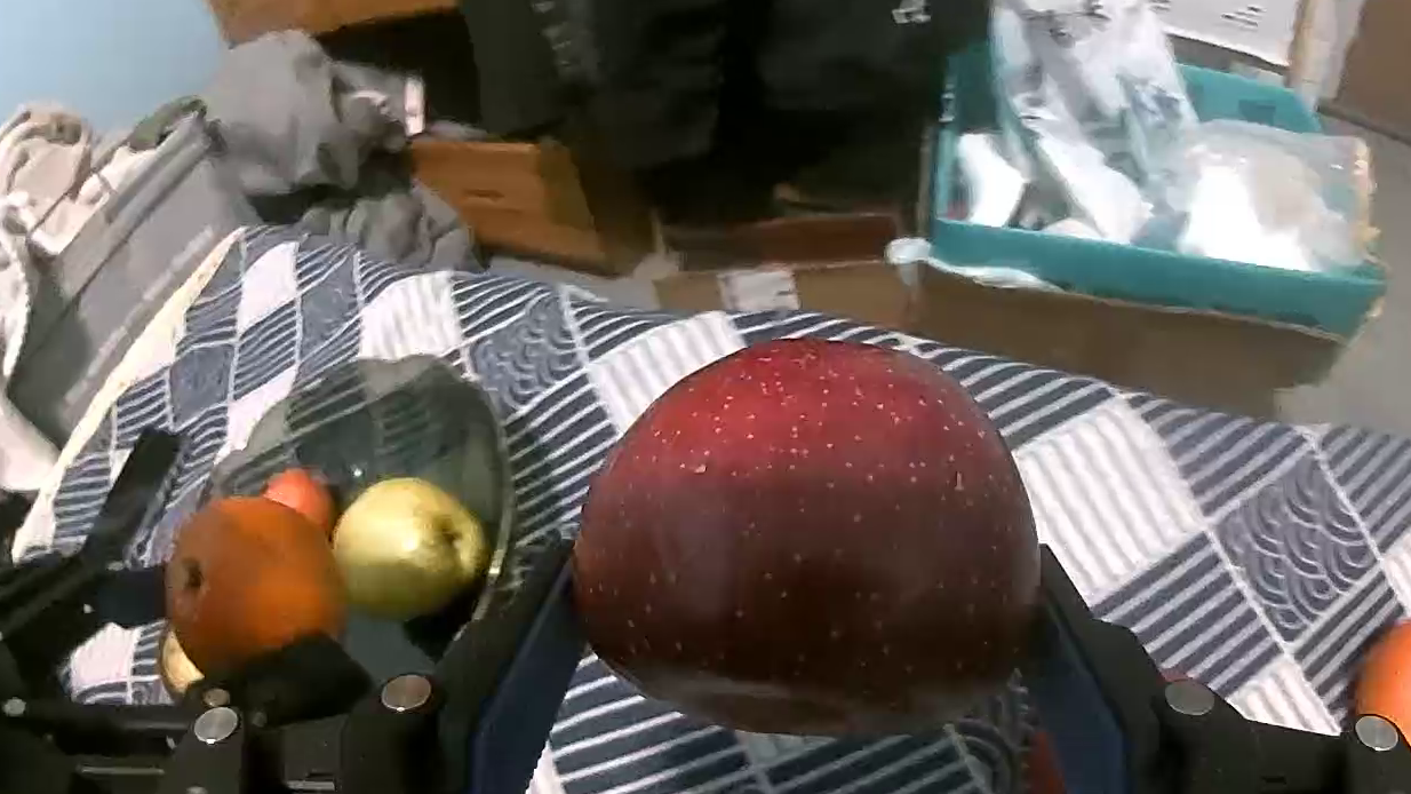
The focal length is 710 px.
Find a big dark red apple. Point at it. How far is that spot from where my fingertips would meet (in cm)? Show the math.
Where the fingertips would meet: pixel (802, 569), depth ≈ 12.9 cm
Big dark red apple: pixel (805, 526), depth ≈ 7.9 cm
Ahead = object depth − fingertip depth = 7.9 − 12.9 = -5.0 cm
Right of the fingertips ≈ 0.0 cm
Down from the fingertips ≈ -1.9 cm
Straight-line distance = √(ahead² + right² + down²) = √((-5.0)² + 0.0² + (-1.9)²) = 5.3 cm
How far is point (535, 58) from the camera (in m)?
0.594
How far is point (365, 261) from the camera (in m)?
0.437
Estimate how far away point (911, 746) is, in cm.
24.2
